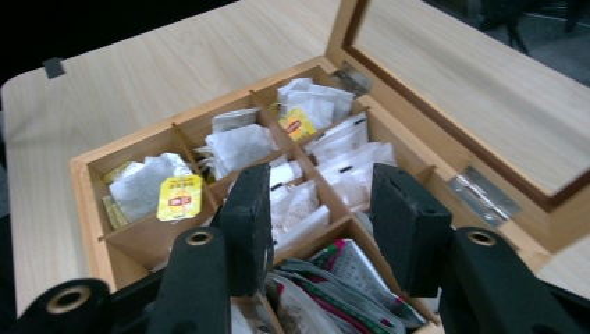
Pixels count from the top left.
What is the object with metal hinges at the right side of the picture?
It is the open wooden-framed lid of the box.

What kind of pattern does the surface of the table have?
The table has a pale wood-grain pattern.

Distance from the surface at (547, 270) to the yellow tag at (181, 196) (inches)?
about 11.1 inches

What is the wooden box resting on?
On a light-coloured table.

